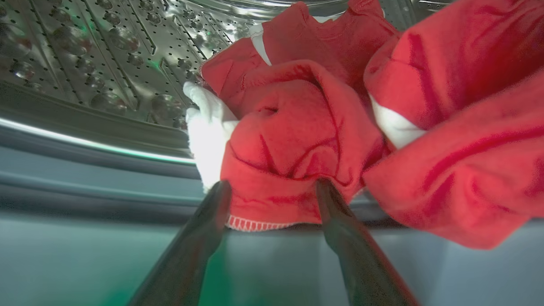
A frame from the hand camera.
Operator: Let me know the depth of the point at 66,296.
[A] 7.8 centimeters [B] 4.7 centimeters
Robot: A
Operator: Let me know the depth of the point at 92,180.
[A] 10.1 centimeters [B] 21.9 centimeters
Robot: A
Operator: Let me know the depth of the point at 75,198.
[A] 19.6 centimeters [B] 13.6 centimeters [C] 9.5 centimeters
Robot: C
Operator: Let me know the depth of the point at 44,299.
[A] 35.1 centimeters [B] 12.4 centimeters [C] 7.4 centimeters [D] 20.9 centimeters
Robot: C
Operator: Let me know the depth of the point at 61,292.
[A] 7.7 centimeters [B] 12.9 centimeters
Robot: A
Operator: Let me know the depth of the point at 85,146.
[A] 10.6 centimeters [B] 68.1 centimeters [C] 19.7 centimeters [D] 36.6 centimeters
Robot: A
